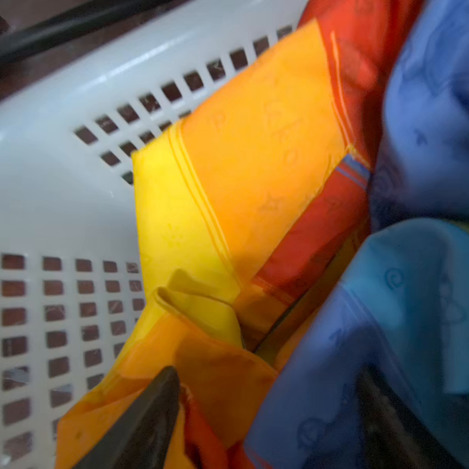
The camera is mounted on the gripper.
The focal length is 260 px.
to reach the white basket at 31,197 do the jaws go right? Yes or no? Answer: No.
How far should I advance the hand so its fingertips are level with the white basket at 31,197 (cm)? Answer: 4.5 cm.
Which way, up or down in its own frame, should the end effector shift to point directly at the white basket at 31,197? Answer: Up.
